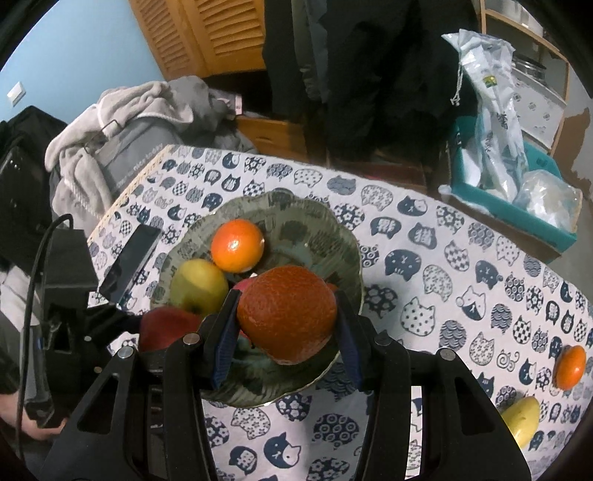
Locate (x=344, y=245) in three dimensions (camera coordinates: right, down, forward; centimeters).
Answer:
(6.0, 0.7, 23.5)

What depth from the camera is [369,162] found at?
0.696 m

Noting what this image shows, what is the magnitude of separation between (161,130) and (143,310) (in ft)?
1.456

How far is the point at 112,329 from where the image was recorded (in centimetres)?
15.0

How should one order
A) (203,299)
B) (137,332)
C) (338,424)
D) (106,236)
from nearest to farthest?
(338,424)
(137,332)
(203,299)
(106,236)

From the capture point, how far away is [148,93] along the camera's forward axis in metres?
0.419

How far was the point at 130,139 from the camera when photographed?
1.371ft

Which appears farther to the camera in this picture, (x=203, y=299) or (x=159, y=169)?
(x=159, y=169)

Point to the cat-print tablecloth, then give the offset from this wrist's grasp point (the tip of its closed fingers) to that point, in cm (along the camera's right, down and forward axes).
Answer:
(426, 259), offset (15.0, -1.5, 8.5)

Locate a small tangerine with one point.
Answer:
[571,366]

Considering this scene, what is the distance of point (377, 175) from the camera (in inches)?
25.91

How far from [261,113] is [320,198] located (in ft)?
2.235

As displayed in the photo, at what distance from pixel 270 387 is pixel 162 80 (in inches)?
50.57

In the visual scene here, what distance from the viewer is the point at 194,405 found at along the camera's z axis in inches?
1.83

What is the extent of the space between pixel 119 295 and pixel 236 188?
26.9 centimetres

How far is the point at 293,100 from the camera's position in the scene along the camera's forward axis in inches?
19.68

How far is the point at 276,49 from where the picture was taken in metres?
0.408

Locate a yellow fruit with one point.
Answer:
[523,416]

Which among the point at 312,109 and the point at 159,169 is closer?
the point at 159,169

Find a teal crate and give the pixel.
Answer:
(519, 207)

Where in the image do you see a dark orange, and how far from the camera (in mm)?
(287, 313), 85 mm

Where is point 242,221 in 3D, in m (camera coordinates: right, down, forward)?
(-0.052, -0.021, 0.266)
